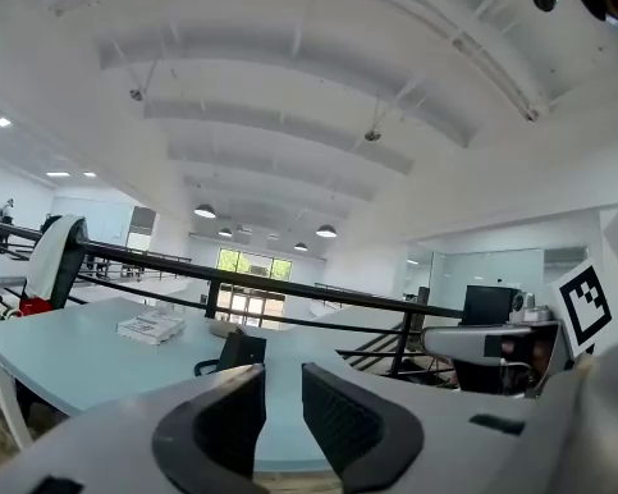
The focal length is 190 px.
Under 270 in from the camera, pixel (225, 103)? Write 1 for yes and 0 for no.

1

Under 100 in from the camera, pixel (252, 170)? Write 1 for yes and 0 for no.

0

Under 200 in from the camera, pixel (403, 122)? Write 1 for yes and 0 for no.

1

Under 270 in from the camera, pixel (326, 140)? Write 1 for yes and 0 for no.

1

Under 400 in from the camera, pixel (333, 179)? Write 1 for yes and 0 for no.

1

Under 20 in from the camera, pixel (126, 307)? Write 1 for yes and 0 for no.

0

